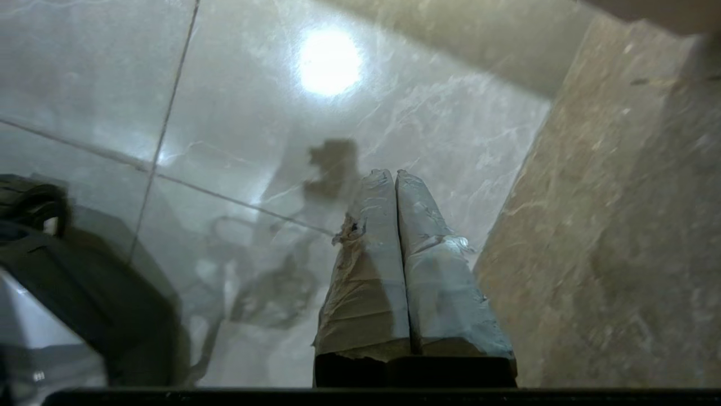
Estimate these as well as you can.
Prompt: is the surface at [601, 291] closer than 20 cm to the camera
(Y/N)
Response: N

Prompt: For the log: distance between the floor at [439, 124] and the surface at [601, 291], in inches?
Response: 12.2

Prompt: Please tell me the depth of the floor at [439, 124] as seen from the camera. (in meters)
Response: 0.556

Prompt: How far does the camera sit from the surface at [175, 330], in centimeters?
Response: 61.8

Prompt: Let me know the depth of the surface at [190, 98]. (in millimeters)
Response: 518

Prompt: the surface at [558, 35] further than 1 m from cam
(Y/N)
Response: N

